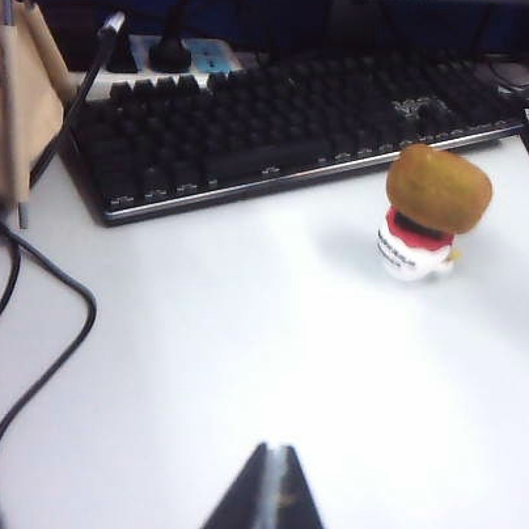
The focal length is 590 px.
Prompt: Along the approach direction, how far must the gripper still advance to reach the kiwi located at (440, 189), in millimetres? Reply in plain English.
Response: Depth-wise, along the approach, the kiwi located at (440, 189) lies in front of the fingers by 283 millimetres.

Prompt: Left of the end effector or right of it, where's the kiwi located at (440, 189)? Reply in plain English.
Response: To bring the tool in line with the kiwi located at (440, 189), nudge it right.

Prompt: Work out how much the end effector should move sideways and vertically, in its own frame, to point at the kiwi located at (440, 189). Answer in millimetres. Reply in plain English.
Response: The sideways and vertical offset from the gripper's axis to the kiwi located at (440, 189) is 76 millimetres right and 92 millimetres down.

